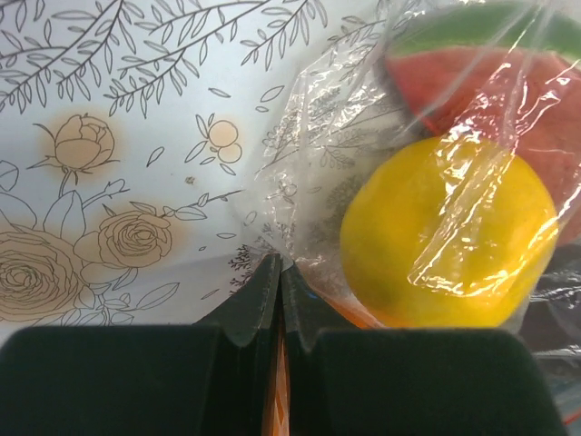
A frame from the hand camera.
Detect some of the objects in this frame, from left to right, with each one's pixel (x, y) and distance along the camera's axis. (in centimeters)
1. yellow toy fruit: [445, 232]; 11.5 cm
2. red green toy watermelon: [522, 94]; 12.1 cm

